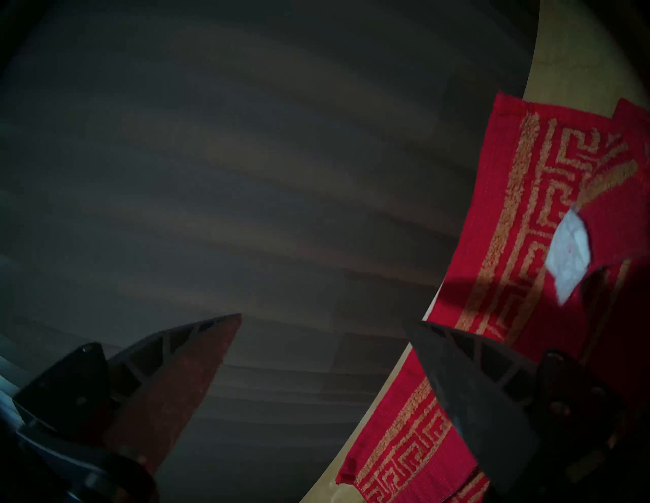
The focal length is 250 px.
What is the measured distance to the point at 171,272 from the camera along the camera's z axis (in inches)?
26.93

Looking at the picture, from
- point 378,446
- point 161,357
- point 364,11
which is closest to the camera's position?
point 161,357

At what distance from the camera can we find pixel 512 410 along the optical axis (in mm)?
46

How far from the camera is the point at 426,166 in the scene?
0.732 meters

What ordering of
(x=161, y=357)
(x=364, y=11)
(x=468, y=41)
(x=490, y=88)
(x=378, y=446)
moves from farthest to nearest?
(x=490, y=88), (x=468, y=41), (x=364, y=11), (x=378, y=446), (x=161, y=357)

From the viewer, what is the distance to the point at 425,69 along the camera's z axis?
599 millimetres

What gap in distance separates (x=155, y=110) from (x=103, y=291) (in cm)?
55.4

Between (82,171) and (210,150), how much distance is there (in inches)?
13.84

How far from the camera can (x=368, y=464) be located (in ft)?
0.631

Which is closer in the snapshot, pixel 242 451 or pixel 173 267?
pixel 173 267

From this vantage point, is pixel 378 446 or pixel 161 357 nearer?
pixel 161 357

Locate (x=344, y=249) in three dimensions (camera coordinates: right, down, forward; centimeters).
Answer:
(7.3, -0.1, 79.2)

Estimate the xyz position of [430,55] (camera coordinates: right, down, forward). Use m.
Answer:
(0.295, -0.526, 0.584)

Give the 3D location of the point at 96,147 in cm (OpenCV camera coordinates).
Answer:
(-56.4, -25.6, 51.2)

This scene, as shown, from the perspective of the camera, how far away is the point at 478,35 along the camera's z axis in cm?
57.3

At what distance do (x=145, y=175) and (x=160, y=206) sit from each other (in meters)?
0.086

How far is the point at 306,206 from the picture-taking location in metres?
0.703

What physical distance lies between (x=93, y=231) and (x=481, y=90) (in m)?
1.205

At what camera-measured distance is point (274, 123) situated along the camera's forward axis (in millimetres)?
590

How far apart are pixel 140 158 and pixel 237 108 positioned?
0.270 meters

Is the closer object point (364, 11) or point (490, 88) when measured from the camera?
point (364, 11)

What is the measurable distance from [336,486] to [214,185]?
0.661 metres

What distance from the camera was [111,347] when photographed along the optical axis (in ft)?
2.383
